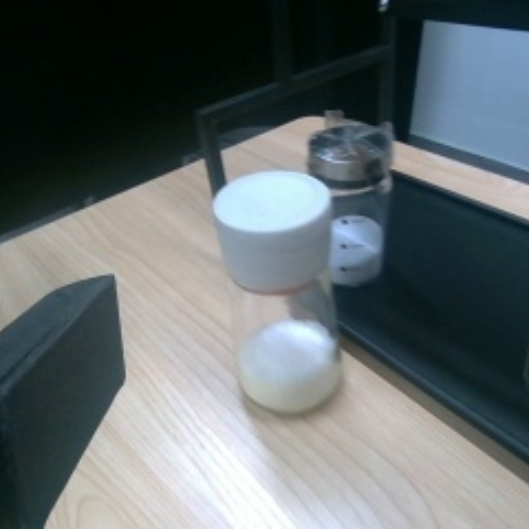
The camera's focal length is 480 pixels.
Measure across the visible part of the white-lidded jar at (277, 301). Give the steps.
Physical size ≈ 15.0 cm
Edge pixels: (270, 172), (284, 412)
Apparent size = sqrt((284 - 270)^2 + (412 - 172)^2) = 240 px
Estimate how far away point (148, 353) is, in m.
0.363
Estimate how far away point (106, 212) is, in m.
0.540
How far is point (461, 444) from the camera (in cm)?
28.0
